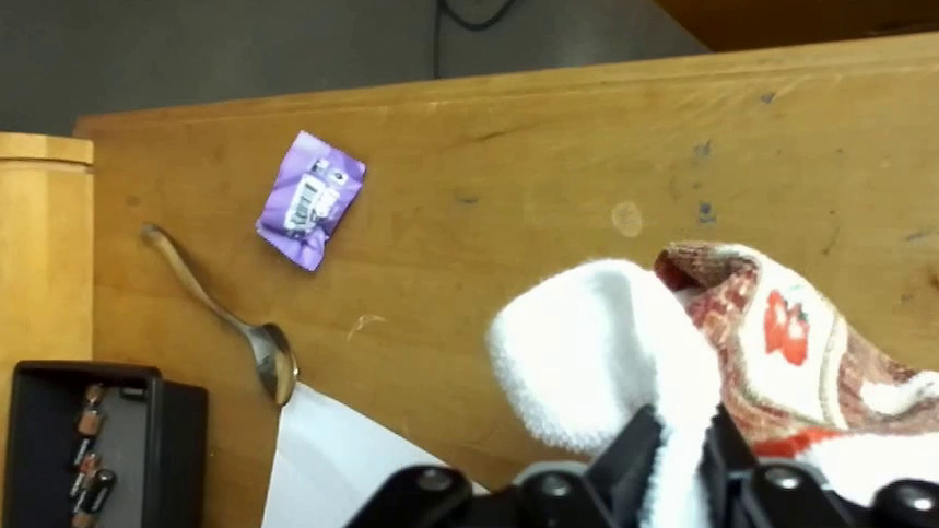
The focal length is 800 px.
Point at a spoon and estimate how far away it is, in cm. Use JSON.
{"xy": [268, 358], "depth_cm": 48.9}
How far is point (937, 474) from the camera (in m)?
0.15
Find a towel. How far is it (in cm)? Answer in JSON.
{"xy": [580, 352], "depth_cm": 16.8}
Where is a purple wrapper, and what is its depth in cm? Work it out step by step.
Position in the image: (312, 201)
Edges: (279, 252), (336, 147)
Apparent span = √((336 - 279)² + (252 - 147)²) = 119 px
True span ≈ 7.0 cm
Depth = focal length · true span / apparent span = 800 · 7.0 / 119 = 47.1 cm
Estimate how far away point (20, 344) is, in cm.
59.9
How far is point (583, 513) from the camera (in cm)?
11.7
